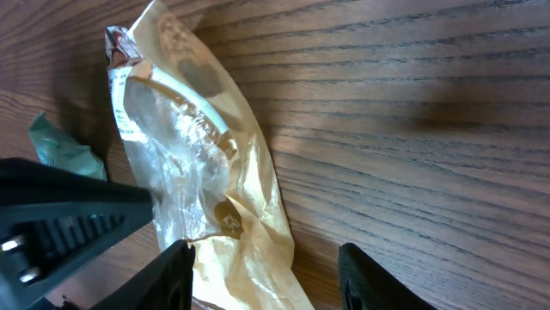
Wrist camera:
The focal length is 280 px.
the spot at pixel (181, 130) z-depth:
14.4 centimeters
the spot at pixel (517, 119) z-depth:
9.9 centimeters
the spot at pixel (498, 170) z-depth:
10.7 centimeters
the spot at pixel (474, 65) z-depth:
10.0 centimeters
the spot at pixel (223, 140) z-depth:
14.4 centimeters
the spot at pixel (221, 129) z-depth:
14.3 centimeters
